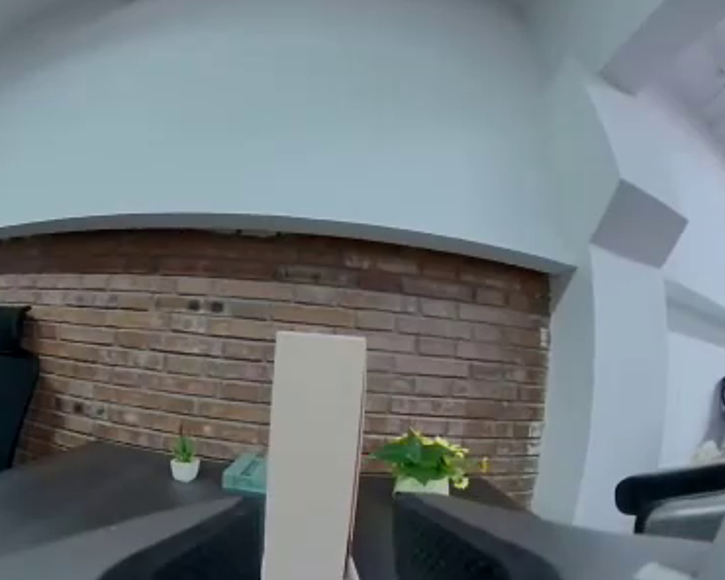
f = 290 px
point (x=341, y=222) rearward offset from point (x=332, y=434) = 0.615 meters
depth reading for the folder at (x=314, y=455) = 0.153 meters
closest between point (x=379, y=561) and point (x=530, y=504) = point (x=379, y=561)
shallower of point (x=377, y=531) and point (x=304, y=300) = point (x=377, y=531)
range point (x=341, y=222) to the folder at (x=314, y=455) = 0.678 meters
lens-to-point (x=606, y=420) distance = 0.686 meters
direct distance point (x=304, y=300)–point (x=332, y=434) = 0.697 meters
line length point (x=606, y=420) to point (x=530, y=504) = 0.385 meters
